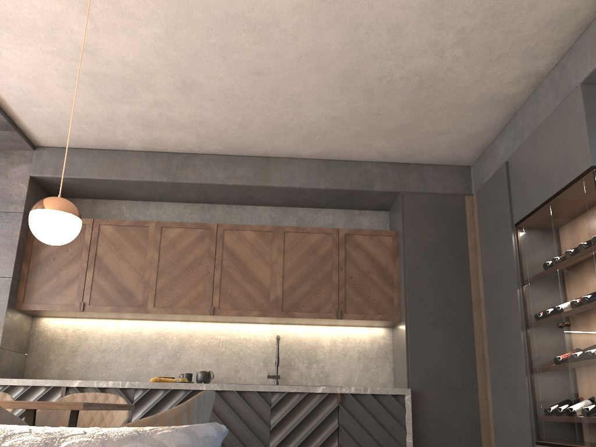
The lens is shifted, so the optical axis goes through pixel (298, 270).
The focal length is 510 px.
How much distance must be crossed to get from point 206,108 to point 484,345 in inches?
120

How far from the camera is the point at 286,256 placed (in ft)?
15.5

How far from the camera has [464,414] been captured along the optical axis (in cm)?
429

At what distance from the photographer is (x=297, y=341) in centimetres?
488

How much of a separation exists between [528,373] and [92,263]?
12.2ft

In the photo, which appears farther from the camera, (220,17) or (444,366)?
(444,366)

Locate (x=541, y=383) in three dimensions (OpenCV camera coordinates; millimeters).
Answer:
(1679, 777, 3544)

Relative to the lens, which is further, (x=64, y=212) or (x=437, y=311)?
(x=437, y=311)

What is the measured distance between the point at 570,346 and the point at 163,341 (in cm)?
336

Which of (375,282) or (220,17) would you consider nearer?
(220,17)

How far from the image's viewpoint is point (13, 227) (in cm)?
451

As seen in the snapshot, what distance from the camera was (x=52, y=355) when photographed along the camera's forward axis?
4718mm

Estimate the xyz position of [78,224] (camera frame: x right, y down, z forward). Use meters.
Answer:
(-1.08, -0.22, 2.53)

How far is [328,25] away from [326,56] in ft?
0.92

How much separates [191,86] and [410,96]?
1636 mm

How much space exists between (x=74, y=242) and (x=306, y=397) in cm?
250

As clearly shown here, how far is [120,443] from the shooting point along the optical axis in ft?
2.64

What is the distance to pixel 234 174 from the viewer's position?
476cm

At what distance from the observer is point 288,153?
4.77 meters

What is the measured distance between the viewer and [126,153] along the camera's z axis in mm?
4759

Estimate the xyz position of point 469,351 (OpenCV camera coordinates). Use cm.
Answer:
(148, 69, 443)

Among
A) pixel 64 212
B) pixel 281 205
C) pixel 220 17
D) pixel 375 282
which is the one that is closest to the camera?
pixel 64 212

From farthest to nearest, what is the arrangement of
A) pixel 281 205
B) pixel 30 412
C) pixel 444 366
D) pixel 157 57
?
pixel 281 205 → pixel 444 366 → pixel 157 57 → pixel 30 412
